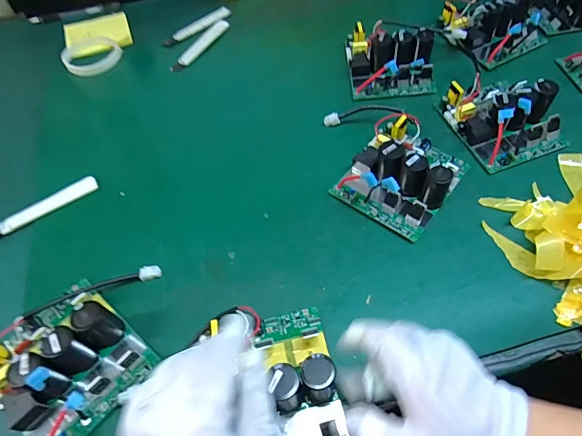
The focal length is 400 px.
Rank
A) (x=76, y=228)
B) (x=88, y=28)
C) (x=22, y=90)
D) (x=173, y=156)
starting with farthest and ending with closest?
1. (x=88, y=28)
2. (x=22, y=90)
3. (x=173, y=156)
4. (x=76, y=228)

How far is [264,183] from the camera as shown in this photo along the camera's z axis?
0.523m

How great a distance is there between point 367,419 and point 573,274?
0.927ft

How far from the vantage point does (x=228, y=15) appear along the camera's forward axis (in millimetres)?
729

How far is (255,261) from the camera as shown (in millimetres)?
462

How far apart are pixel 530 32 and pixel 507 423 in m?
0.575

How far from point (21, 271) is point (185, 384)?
1.084 feet

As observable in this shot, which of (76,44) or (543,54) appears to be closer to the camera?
(543,54)

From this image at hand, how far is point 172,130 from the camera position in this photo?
59.2 cm

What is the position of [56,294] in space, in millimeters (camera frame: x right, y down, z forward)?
(-254, 83, 458)

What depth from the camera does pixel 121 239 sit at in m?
0.497

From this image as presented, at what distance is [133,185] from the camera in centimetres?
53.9

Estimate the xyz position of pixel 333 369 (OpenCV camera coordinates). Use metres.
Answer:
(0.036, 0.126, 0.336)

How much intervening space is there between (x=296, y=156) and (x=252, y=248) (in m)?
0.146

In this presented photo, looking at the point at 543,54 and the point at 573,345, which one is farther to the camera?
the point at 543,54

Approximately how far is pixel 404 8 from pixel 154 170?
53.3cm

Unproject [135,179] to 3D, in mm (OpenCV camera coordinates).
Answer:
(-203, -51, 545)

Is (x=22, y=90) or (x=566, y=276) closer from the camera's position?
(x=566, y=276)

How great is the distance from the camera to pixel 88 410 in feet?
1.261

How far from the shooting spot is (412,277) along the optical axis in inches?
17.06

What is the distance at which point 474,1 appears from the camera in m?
0.639

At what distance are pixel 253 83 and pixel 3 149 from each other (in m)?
0.365

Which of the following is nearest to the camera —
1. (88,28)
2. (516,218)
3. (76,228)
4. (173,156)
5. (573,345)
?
(573,345)
